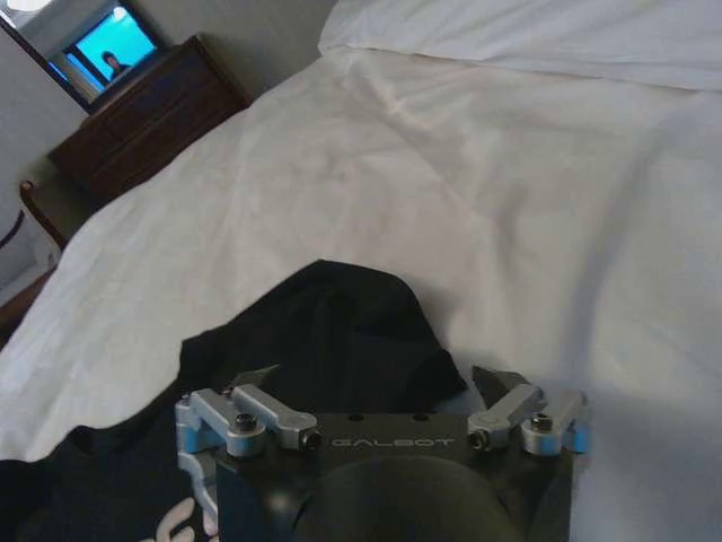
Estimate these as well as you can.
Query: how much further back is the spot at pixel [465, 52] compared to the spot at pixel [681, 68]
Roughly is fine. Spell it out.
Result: nine inches
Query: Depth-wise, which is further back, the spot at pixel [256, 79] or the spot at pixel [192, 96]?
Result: the spot at pixel [256, 79]
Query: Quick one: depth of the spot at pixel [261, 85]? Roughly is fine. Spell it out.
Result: one hundred nineteen inches
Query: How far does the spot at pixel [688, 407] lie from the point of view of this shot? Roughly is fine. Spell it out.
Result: seven inches
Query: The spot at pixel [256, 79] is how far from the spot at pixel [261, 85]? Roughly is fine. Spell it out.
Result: two inches
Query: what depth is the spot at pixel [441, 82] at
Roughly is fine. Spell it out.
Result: twenty-two inches
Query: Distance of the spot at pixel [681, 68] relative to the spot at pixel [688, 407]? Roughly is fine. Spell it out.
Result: ten inches
